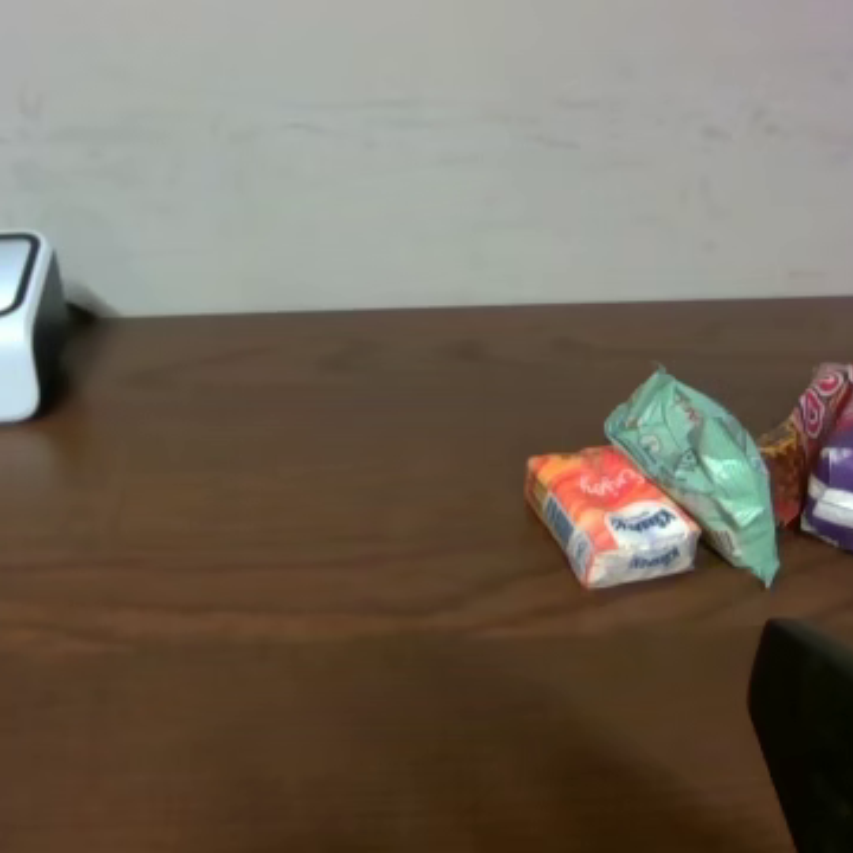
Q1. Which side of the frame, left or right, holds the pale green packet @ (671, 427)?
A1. right

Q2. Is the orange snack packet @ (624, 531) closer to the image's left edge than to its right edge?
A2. no

